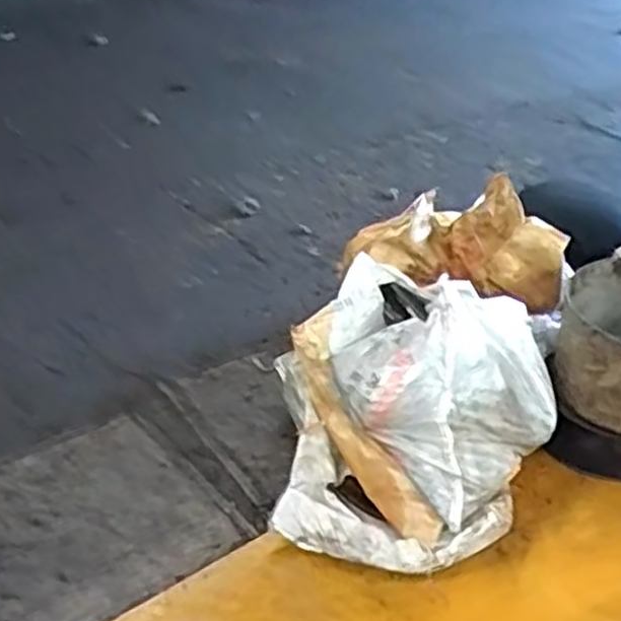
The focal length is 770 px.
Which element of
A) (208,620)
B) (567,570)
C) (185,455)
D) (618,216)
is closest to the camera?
(208,620)

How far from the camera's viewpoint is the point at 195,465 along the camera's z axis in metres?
1.32

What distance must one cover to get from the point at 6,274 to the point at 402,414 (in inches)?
34.00

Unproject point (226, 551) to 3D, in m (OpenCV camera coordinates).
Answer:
(-0.127, 0.366, 1.176)

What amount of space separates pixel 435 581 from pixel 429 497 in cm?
12.7

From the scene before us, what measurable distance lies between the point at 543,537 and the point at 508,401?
225 mm

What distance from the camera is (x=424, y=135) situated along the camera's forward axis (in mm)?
2602

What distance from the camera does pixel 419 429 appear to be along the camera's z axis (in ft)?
4.04

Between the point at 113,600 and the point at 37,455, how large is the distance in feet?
0.98

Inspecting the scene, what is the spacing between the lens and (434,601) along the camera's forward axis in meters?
1.13

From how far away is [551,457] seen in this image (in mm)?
1375

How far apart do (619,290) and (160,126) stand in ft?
4.81

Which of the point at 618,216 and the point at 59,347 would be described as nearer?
the point at 59,347

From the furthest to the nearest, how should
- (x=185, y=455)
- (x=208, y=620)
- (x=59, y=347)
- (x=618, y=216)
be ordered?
1. (x=618, y=216)
2. (x=59, y=347)
3. (x=185, y=455)
4. (x=208, y=620)

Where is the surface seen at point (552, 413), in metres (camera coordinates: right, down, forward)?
(0.417, 0.177, 1.321)

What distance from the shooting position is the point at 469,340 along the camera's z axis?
4.116ft

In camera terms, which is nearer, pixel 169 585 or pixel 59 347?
pixel 169 585

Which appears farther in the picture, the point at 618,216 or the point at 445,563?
the point at 618,216

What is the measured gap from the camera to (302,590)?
112.9 cm

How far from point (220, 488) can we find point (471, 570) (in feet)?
1.39

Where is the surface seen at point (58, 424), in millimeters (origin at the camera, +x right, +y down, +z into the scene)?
(-426, 193, 1320)

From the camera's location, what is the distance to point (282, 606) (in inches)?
43.68

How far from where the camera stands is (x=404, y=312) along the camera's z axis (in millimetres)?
1394
